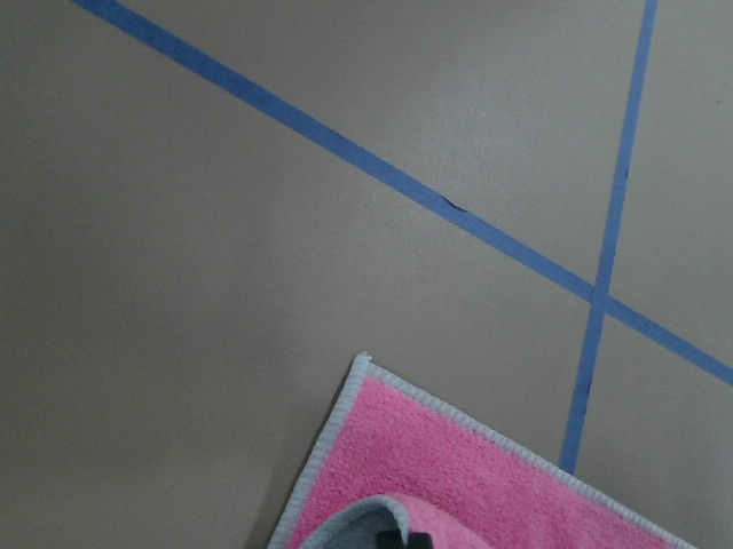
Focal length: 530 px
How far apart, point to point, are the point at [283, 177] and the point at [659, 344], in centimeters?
Roughly 22.1cm.
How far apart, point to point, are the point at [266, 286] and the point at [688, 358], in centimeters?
Roughly 24.2cm.
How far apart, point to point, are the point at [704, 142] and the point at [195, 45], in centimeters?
Roughly 32.0cm.
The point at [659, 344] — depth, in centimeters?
Roughly 29.0cm.
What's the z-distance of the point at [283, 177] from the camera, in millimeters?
Roughly 218mm.
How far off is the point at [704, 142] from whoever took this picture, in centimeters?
Roughly 34.7cm.
